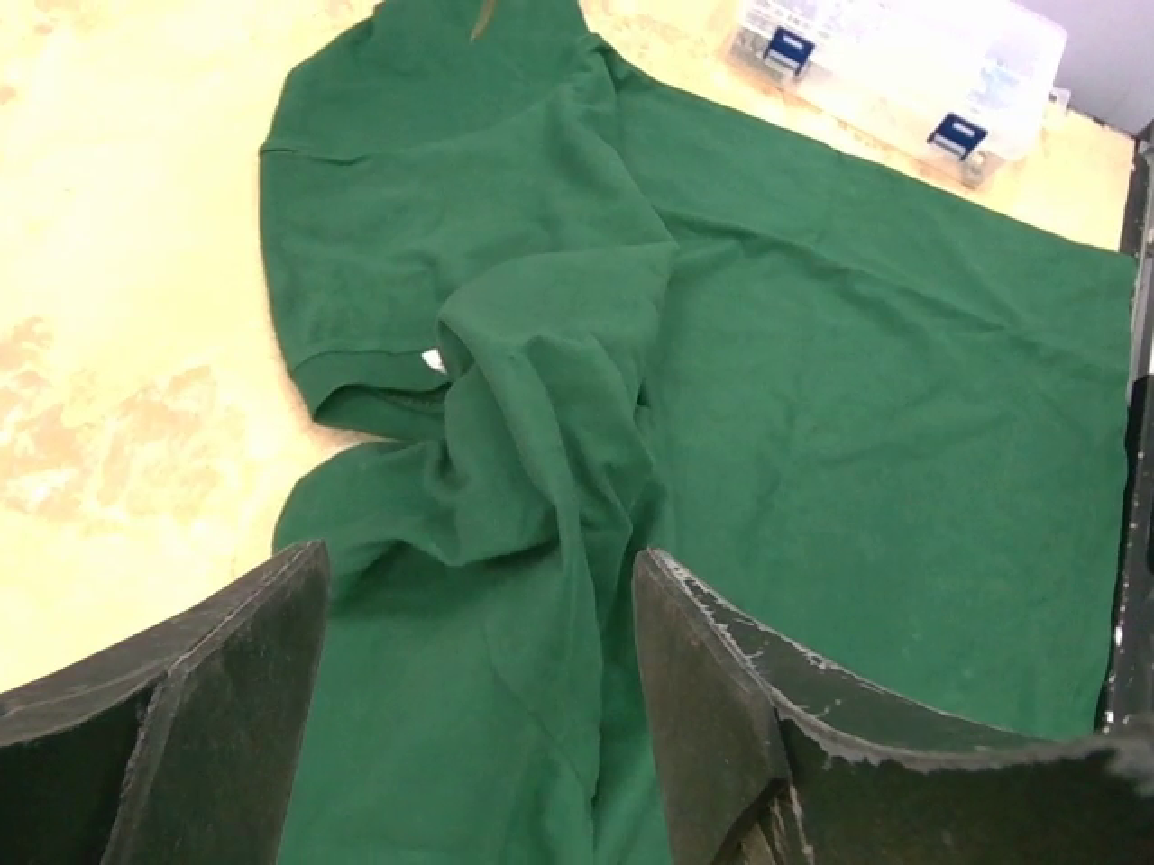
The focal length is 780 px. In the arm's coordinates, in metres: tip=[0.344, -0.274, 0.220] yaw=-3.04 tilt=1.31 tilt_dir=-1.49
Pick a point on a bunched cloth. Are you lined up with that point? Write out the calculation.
Bunched cloth: at (538, 415)
Where the gripper would land if it went straight down: (454, 679)
Gap right in the image ≈ 0.022 m
Gap up in the image ≈ 0.077 m
Image right, in the arm's axes = (cos(yaw), sin(yaw)) = (cos(-3.04), sin(-3.04)) = (-0.995, -0.101)
Image up, in the arm's axes = (-sin(yaw), cos(yaw)) = (0.101, -0.995)
Move = gap right × image right + gap up × image up = 0.022 × (-0.995, -0.101) + 0.077 × (0.101, -0.995) = (-0.014, -0.079) m
New position = tip + move = (0.344, -0.274) + (-0.014, -0.079) = (0.330, -0.353) m
Length of the move = √((-0.014)² + (-0.079)²) = 0.080 m
Lined up (within 0.02 m)? 0.080 ≥ 0.02, so no
